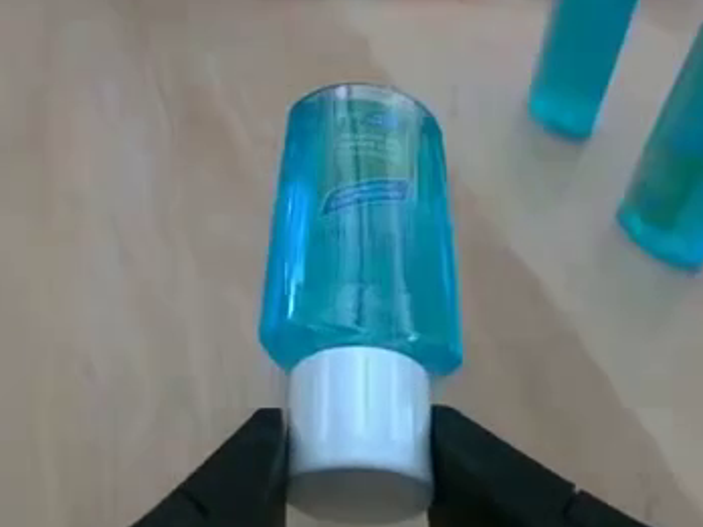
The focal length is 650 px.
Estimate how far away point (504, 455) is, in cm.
8.4
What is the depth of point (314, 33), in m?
0.297
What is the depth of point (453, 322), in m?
0.105
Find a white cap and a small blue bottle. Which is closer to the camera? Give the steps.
White cap: at (358, 386), depth ≈ 9.3 cm
Small blue bottle: at (564, 67), depth ≈ 23.0 cm
Depths: 9.3 < 23.0
Closer to the camera: white cap
